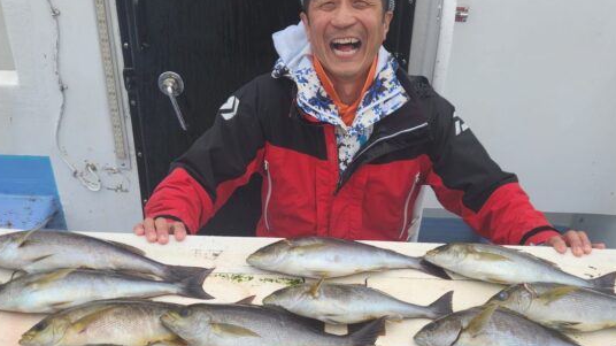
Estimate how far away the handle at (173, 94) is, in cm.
183.8
